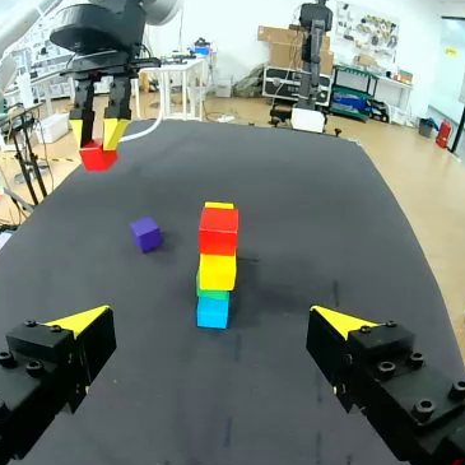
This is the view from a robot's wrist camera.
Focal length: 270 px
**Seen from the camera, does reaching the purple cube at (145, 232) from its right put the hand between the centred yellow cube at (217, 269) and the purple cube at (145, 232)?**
Yes.

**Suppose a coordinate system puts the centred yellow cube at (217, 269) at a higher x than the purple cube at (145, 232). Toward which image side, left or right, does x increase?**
Right.

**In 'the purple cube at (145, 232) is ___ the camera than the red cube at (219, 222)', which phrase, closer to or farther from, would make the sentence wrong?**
Closer to.

